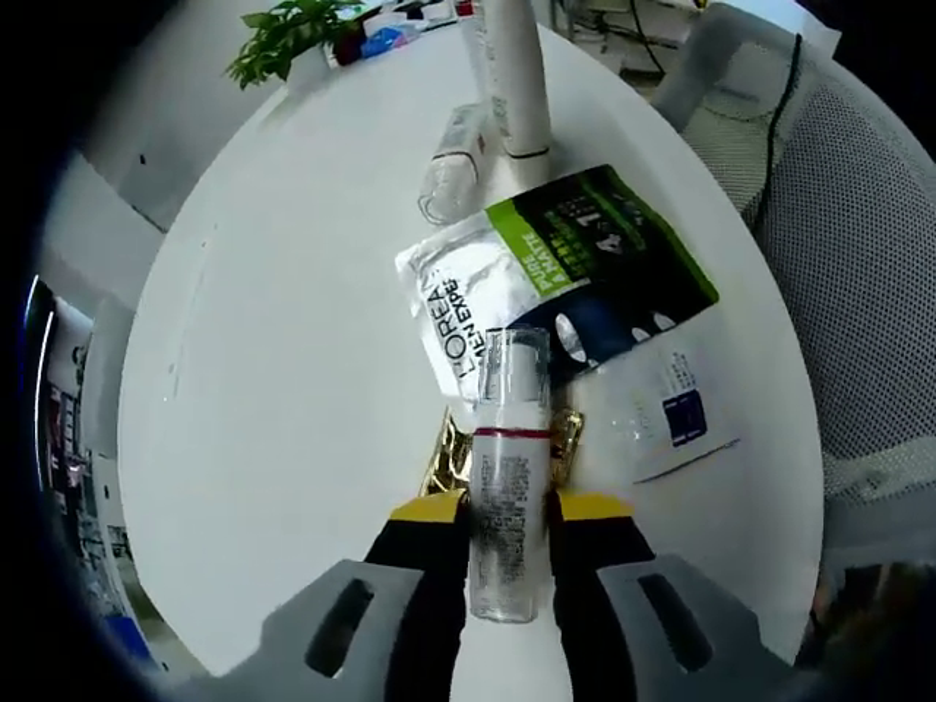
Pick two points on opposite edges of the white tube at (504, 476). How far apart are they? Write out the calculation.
Real size: about 2.9 cm
Edge pixels: (471, 476), (549, 476)
Apparent size = 549 - 471 = 78 px
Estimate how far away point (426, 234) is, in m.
0.18
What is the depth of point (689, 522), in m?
0.11
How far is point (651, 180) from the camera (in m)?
0.17
